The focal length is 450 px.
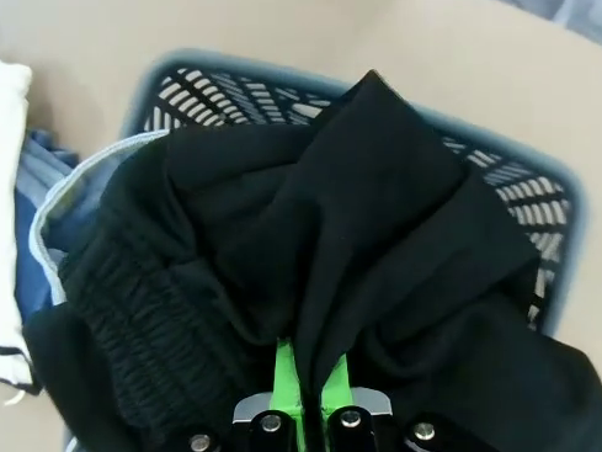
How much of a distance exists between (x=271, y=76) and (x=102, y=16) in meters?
0.249

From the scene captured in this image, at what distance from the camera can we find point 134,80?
0.337m

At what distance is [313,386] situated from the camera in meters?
0.120

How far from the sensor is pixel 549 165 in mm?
178

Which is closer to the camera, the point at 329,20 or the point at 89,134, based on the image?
the point at 329,20

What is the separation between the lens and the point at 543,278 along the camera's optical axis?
19.1 cm

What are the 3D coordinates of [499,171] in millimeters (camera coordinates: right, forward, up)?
(100, 211, 29)

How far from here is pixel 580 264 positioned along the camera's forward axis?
0.291 meters

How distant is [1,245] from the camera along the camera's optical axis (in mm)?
309

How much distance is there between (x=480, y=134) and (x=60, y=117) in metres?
0.337

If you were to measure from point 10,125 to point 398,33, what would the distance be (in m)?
0.312

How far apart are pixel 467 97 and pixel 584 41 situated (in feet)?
0.394

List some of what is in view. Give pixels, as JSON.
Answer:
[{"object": "plain black garment", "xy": [361, 217]}]

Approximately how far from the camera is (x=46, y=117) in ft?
1.149

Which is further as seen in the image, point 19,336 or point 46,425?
point 46,425

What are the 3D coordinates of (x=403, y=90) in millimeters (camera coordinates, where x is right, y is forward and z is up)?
(73, 309, 99)

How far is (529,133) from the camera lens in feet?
0.973
